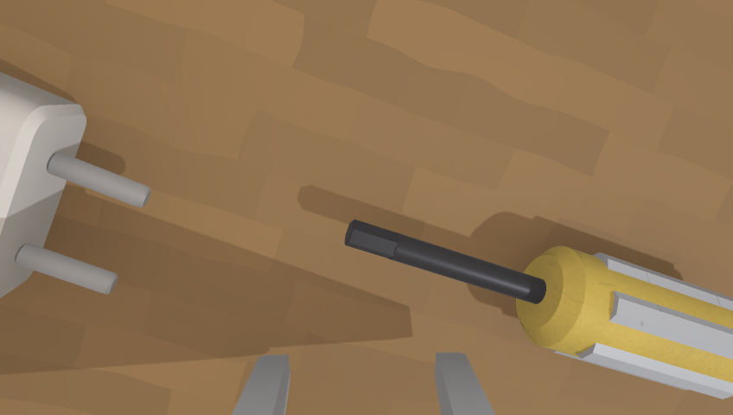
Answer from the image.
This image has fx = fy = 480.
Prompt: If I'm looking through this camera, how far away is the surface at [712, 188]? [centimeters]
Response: 12.2 cm or so.

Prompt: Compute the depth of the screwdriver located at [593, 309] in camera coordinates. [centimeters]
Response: Approximately 9.8 cm.

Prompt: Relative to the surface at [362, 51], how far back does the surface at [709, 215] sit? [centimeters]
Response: The surface at [709, 215] sits 2.1 cm further back.

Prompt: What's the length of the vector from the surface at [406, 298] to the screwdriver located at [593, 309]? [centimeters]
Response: ~4.1 cm

